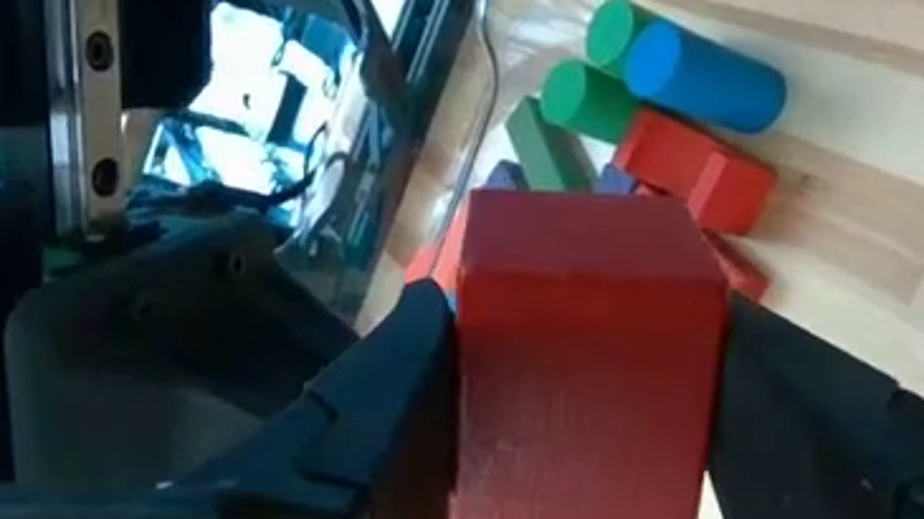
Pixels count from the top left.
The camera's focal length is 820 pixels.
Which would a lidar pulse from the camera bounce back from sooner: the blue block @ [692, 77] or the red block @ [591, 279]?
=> the red block
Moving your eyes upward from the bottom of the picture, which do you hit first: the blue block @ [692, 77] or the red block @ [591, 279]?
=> the red block
